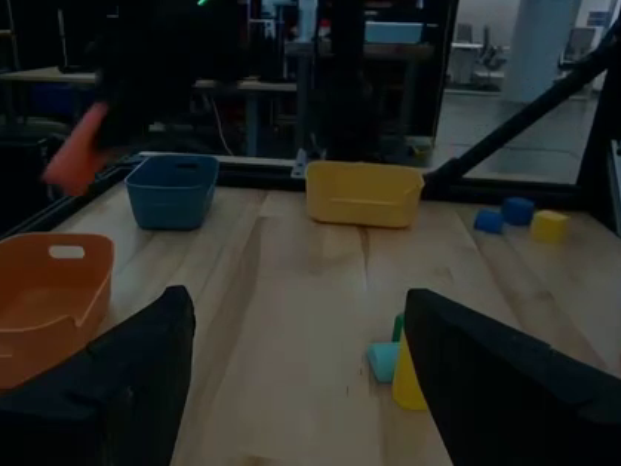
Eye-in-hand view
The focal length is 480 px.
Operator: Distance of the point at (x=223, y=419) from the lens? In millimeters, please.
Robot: 313 millimeters
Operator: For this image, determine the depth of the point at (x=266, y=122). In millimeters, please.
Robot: 3205 millimeters
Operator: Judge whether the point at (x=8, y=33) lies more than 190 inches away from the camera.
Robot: No
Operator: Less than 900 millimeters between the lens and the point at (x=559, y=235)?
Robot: Yes
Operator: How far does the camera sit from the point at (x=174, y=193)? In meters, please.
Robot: 0.560 meters
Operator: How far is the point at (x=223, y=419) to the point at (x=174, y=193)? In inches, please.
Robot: 12.5 inches
